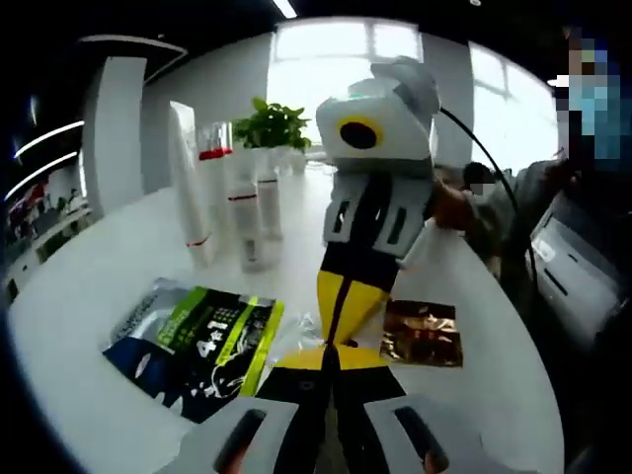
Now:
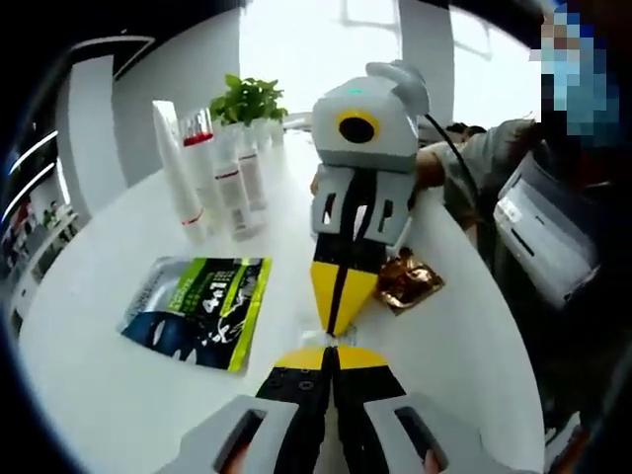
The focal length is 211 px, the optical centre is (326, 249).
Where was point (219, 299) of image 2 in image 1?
[217, 343]
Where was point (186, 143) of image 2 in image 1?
[202, 156]
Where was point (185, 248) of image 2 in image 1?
[186, 273]
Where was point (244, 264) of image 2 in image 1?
[251, 303]
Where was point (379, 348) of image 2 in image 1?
hidden
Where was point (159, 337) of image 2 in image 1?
[142, 371]
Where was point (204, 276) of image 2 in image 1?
[203, 309]
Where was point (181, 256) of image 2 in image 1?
[180, 281]
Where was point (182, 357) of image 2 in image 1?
[165, 403]
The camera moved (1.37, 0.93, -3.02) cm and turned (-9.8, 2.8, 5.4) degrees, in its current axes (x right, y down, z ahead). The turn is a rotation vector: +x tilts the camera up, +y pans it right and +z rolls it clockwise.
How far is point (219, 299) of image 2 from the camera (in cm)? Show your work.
Match in image 1: (217, 343)
Lens distortion: too large to triangulate
Estimated depth ≈ 16.5 cm
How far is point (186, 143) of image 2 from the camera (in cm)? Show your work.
Match in image 1: (202, 156)
Lens distortion: too large to triangulate
Estimated depth ≈ 21.4 cm
